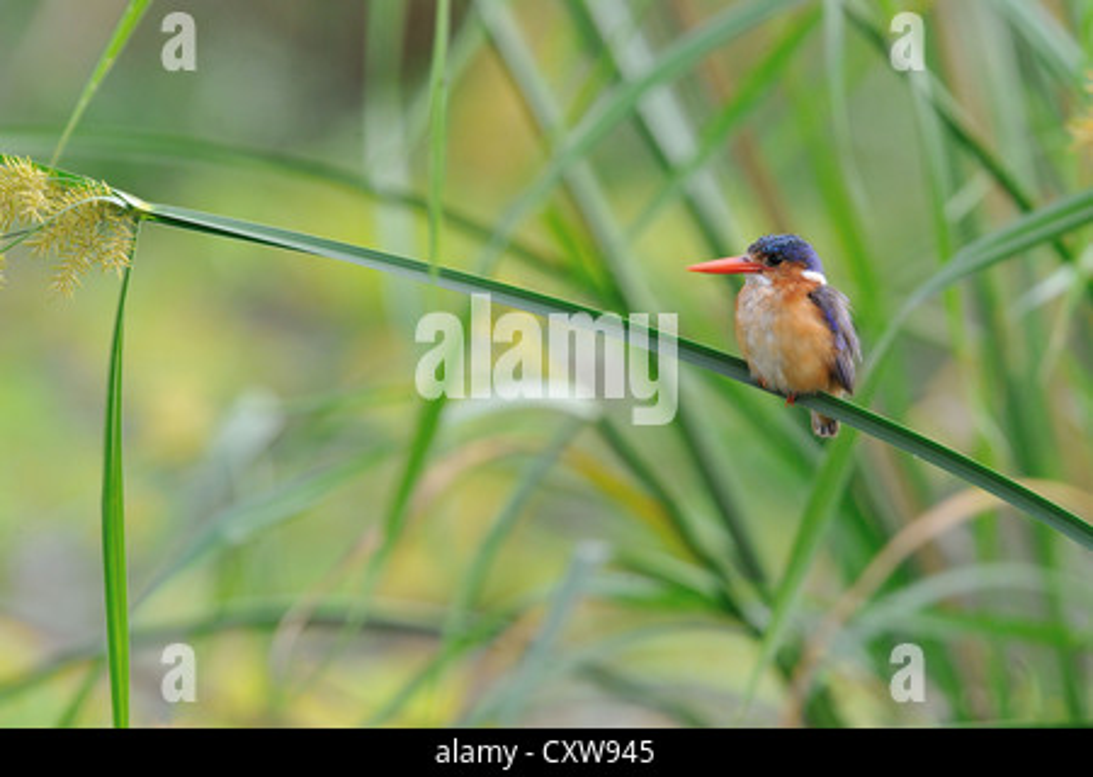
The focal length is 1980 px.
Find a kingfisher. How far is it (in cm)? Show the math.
Position in the image: (793, 321)
Edge pixels: (756, 241), (836, 433)
Apparent span = √((836 − 756)² + (433 − 241)²) = 208 px
Real span ≈ 9.0 cm
Depth = focal length × real span / apparent span = 1980 × 9.0 / 208 = 85.7 cm
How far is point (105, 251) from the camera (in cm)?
70.0
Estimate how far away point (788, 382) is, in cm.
81.4
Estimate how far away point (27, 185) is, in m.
0.687
